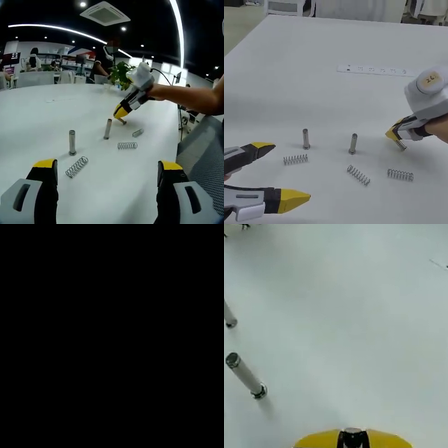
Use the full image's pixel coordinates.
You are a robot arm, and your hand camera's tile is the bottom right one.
<question>How far does the camera sit from the spot at pixel column 322, row 332?</question>
<answer>8.3 inches</answer>
<question>How far does the camera sit from the spot at pixel column 402, row 276?</question>
<answer>11.2 inches</answer>
<question>How far does the camera sit from the spot at pixel column 323, row 232?</question>
<answer>15.9 inches</answer>
